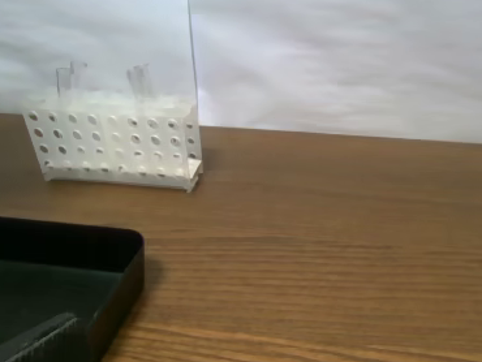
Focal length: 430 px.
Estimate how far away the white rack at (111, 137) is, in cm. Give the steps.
True size ≈ 18.2 cm
Opposite edges: (24, 117), (199, 130)
Size in pixels = √((199 − 24)² + (130 − 117)²) = 175 px
Depth = focal length × true size / size in pixels = 430 × 18.2 / 175 = 44.7 cm
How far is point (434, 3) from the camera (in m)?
0.521
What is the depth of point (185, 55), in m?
0.593
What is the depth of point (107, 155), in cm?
46.1
